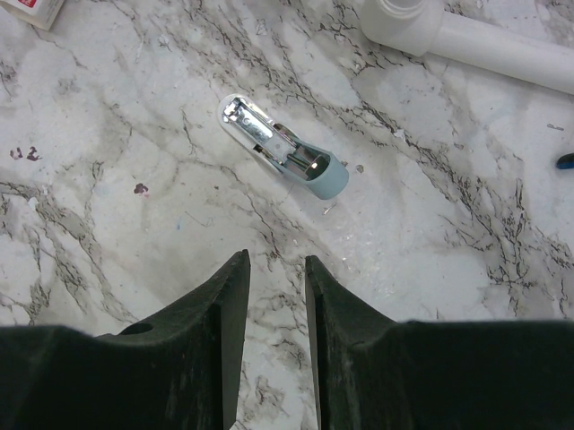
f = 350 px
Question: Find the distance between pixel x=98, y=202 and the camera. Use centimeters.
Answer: 24.7 centimeters

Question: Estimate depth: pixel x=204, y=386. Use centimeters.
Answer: 7.9 centimeters

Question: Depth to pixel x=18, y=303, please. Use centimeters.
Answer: 24.7 centimeters

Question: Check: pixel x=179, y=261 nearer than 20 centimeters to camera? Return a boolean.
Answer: false

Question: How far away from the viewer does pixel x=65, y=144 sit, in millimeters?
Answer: 245 millimeters

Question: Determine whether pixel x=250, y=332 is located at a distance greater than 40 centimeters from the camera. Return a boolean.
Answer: false

